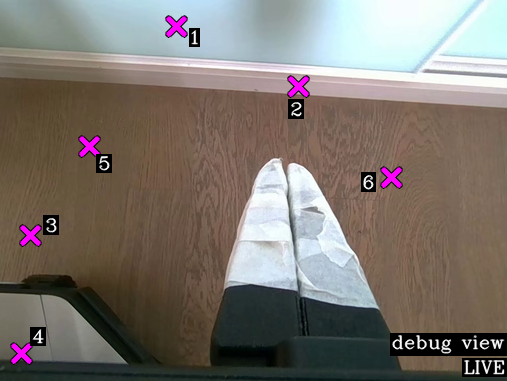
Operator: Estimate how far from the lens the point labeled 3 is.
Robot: 68.6 cm
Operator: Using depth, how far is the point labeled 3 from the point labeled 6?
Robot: 76.6 cm
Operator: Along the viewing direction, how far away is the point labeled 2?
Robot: 74.1 cm
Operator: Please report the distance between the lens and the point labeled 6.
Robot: 73.3 cm
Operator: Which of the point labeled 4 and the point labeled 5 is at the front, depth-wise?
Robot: the point labeled 4
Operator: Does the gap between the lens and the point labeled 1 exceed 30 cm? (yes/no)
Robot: yes
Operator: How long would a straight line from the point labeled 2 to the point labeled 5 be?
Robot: 47.1 cm
